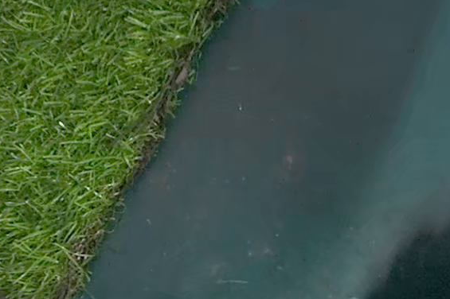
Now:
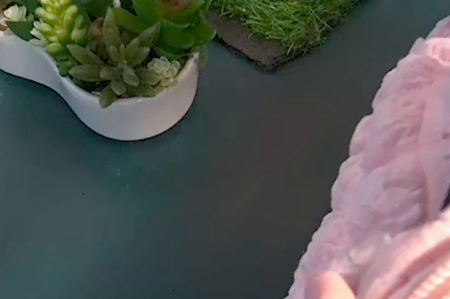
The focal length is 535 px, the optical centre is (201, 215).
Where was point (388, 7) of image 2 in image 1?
[166, 193]
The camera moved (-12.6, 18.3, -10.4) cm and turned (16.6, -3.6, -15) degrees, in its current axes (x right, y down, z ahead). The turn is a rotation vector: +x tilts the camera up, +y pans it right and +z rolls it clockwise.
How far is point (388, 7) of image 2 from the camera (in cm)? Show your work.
Match in image 1: (166, 193)
Lens distortion: small, but non-square pixels can throw off triangulation
Depth by eye ≈ 34.1 cm
